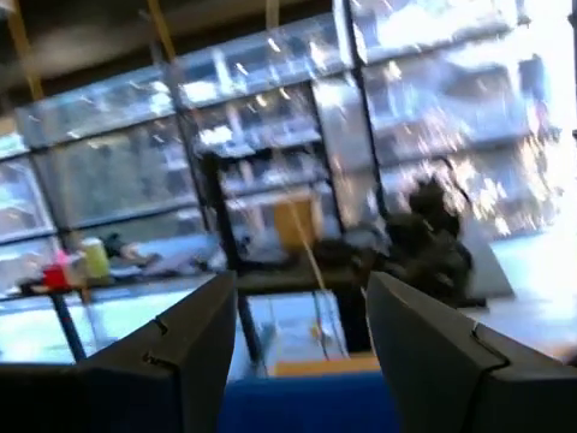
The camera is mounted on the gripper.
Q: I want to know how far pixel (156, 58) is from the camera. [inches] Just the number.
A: 121.3
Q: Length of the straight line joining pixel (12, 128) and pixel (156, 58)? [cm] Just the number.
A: 144.6
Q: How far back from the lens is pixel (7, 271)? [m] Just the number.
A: 3.635
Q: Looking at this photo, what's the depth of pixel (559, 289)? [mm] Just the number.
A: 2433
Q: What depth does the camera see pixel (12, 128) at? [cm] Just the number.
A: 324.6
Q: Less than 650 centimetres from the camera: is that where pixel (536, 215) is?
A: Yep.
